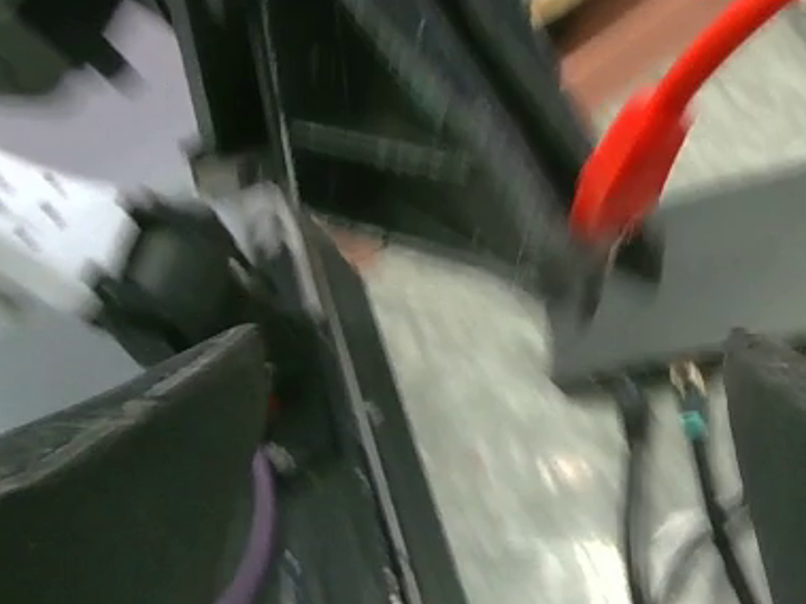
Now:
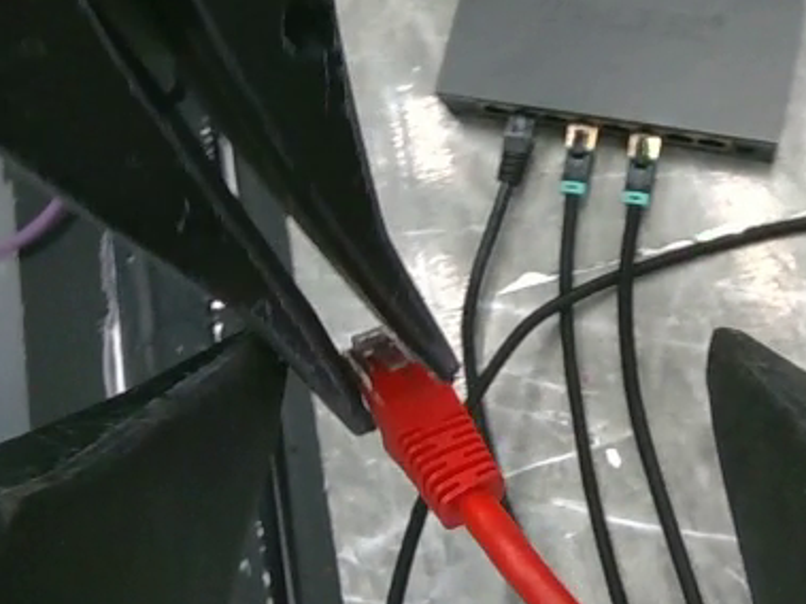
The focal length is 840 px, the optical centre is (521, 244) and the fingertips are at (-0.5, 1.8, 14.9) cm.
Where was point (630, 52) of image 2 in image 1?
[702, 288]
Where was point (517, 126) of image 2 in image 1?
[625, 382]
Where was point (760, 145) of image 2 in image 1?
out of view
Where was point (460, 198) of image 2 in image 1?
[594, 466]
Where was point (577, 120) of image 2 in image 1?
[674, 358]
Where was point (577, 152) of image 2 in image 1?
[683, 386]
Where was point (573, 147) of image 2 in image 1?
[678, 384]
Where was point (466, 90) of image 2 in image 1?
[572, 365]
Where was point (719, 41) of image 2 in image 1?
[777, 256]
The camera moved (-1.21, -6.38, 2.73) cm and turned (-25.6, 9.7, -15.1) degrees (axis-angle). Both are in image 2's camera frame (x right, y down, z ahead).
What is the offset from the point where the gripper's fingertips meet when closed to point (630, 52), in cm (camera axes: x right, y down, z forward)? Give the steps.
Same point in image 1: (702, 288)
Lens distortion: small
Without the rotation = (702, 288) rotated by (25.6, -9.7, 15.1) degrees = (597, -68)
Disparity in y = -68 - 52 = -120 px
Pixels from centre = -68 - 244 = -312 px
Depth = (focal length * move down - pixels from centre * move ahead) / disparity = (840 * (-6.38) - (-312) * 2.73) / (-120) = (-5359.2 - (-851.76)) / (-120) = -4507.44 / (-120) = 37.6 cm
Right of the camera = (x - centre x) * depth / focal length = (630 - 521) * 37.6 / 840 = 4.9 cm
Down from the camera = (y - centre y) * depth / focal length = (52 - 244) * 37.6 / 840 = -8.6 cm
From the fingertips = (right, down, depth) - fingertips = (4.9, -8.6, 37.6) - (-0.5, 1.8, 14.9) = (5.4, -10.4, 22.7) cm
If I closed now, would that point be between the fingertips? no
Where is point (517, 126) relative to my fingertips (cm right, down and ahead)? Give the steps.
Same point in image 1: (625, 382)
Lens distortion: small
Without the rotation = (625, 382) rotated by (25.6, -9.7, 15.1) degrees = (493, 7)
Disparity in y = 7 - 126 = -119 px
Pixels from centre = 7 - 244 = -237 px
Depth = (focal length * move down - pixels from centre * move ahead) / disparity = (840 * (-6.38) - (-237) * 2.73) / (-119) = (-5359.2 - (-647.01)) / (-119) = -4712.19 / (-119) = 39.6 cm
Right of the camera = (x - centre x) * depth / focal length = (517 - 521) * 39.6 / 840 = -0.2 cm
Down from the camera = (y - centre y) * depth / focal length = (126 - 244) * 39.6 / 840 = -5.6 cm
From the fingertips = (right, down, depth) - fingertips = (-0.2, -5.6, 39.6) - (-0.5, 1.8, 14.9) = (0.3, -7.4, 24.7) cm
If I closed now, would that point be between the fingertips? no
